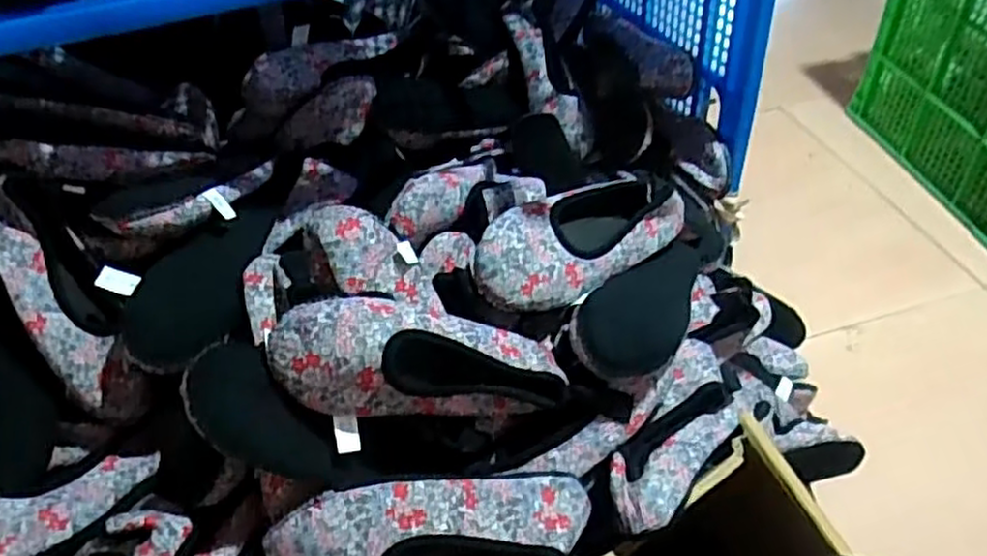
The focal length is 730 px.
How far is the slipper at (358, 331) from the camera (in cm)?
60.5
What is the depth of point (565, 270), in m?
0.70
